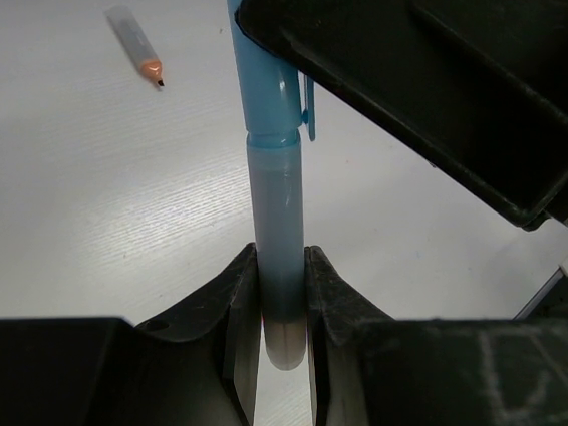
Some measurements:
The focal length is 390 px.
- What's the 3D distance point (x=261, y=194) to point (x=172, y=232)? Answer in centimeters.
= 29.0
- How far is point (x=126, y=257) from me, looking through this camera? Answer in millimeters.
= 349
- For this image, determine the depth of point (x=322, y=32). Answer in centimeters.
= 7.8
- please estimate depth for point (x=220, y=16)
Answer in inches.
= 19.4
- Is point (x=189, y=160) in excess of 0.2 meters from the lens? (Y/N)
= Y
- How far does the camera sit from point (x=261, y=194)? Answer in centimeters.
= 10.1
